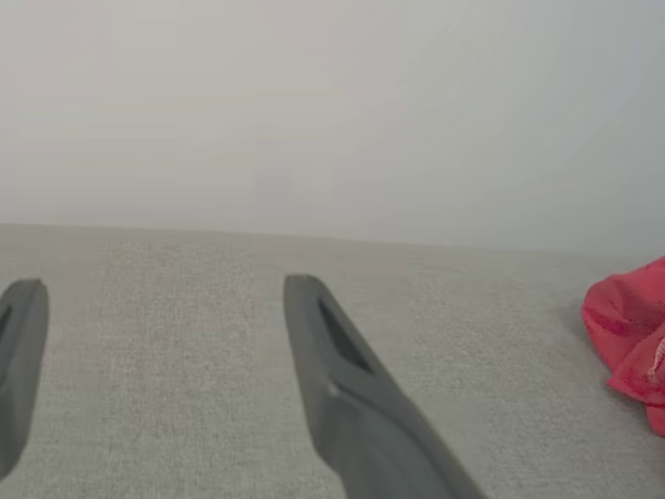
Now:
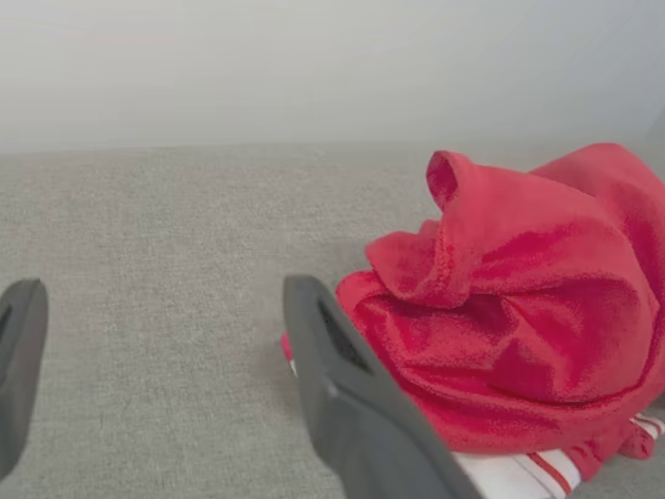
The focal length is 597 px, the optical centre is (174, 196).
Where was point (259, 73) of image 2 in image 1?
[298, 176]
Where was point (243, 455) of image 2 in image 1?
[242, 495]
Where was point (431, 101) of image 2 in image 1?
[468, 217]
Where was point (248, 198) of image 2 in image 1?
[273, 274]
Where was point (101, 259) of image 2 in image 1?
[129, 312]
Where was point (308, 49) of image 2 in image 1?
[346, 157]
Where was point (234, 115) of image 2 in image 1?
[273, 215]
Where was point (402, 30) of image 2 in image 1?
[437, 146]
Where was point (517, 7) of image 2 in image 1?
[551, 132]
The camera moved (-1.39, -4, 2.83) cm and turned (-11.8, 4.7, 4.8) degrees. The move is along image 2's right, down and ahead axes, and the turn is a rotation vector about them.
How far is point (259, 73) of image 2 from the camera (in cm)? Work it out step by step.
Same point in image 1: (298, 176)
Lens distortion: small
Corrected for the turn = (298, 176) rotated by (11.8, -4.7, -4.8) degrees = (243, 43)
Shift in y = 43 - 73 = -30 px
Pixels from centre = 43 - 196 = -153 px
Depth = (focal length * move down - pixels from centre * move ahead) / shift = (597 * (-4) - (-153) * 2.83) / (-30) = (-2388 - (-432.99)) / (-30) = -1955.01 / (-30) = 65.2 cm
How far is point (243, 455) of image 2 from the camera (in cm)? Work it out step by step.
Same point in image 1: (242, 495)
Lens distortion: small
Corrected for the turn = (242, 495) rotated by (11.8, -4.7, -4.8) degrees = (207, 348)
Shift in y = 348 - 455 = -107 px
Pixels from centre = 348 - 196 = 152 px
Depth = (focal length * move down - pixels from centre * move ahead) / shift = (597 * (-4) - 152 * 2.83) / (-107) = (-2388 - 430.16) / (-107) = -2818.16 / (-107) = 26.3 cm
